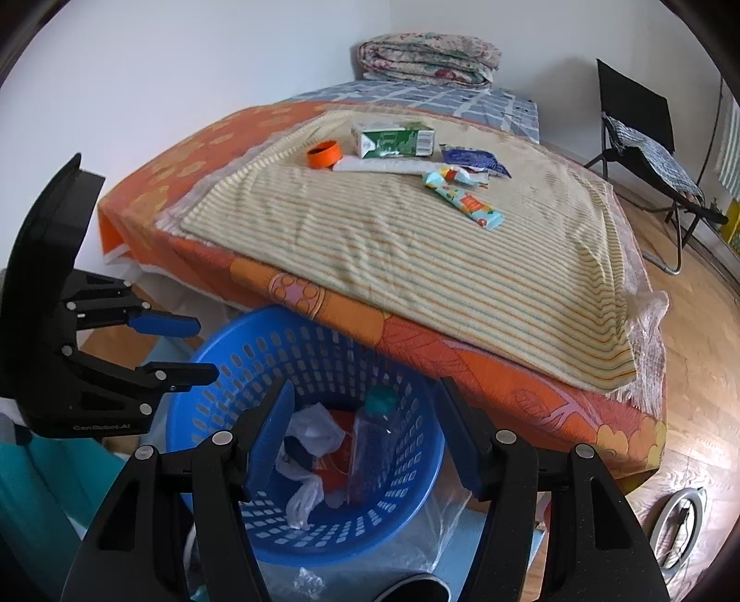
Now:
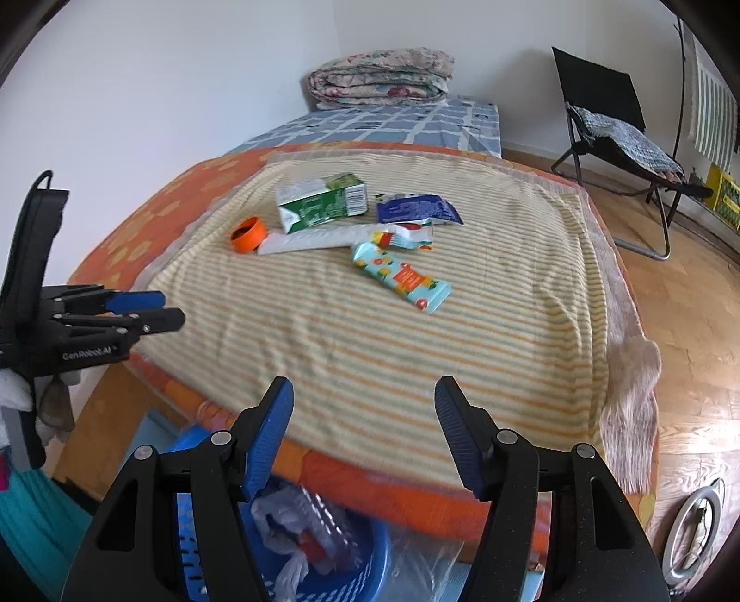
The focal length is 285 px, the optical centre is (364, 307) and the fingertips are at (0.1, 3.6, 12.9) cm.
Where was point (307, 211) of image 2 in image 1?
[383, 143]
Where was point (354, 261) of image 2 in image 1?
[425, 184]
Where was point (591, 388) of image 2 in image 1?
[614, 307]
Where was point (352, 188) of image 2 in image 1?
[423, 132]
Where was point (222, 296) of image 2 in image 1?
[299, 195]
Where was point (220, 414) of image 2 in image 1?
[298, 282]
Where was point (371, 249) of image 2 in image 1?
[440, 178]
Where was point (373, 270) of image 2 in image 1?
[443, 192]
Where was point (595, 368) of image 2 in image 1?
[616, 298]
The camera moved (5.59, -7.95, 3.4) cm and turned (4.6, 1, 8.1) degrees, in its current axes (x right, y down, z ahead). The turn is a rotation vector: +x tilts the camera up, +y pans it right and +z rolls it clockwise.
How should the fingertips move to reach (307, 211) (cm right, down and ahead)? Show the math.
Same point in image 1: (383, 143)
Lens distortion: significant, but it mostly cancels in the depth
With the camera's turn undone = (383, 143) rotated by (-4.6, -1, -8.1) degrees = (357, 172)
Disparity in x = 357 - 307 = 50 px
Pixels from centre = 357 - 364 = -7 px
Depth = (focal length * move right - pixels from centre * move ahead) / disparity = (285 * 5.59 - (-7) * 3.4) / 50 = (1593.15 - (-23.8)) / 50 = 1616.95 / 50 = 32.3 cm
Right of the camera: about -6.7 cm
Down from the camera: about -11.4 cm
From the fingertips = (right, down, depth) - fingertips = (-6.7, -11.4, 32.3) - (0.1, 3.6, 12.9) = (-6.8, -15.0, 19.4) cm
Between the fingers? no
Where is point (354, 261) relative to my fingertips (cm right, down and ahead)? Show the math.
Same point in image 1: (425, 184)
Lens distortion: too large to triangulate
Depth by eye: about 27.4 cm
Right of the camera = (x - centre x) * depth / focal length = (354 - 364) * 27.4 / 285 = -1.0 cm
Down from the camera = (y - centre y) * depth / focal length = (261 - 307) * 27.4 / 285 = -4.4 cm
From the fingertips = (right, down, depth) - fingertips = (-1.0, -4.4, 27.4) - (0.1, 3.6, 12.9) = (-1.1, -8.0, 14.5) cm
Between the fingers? no
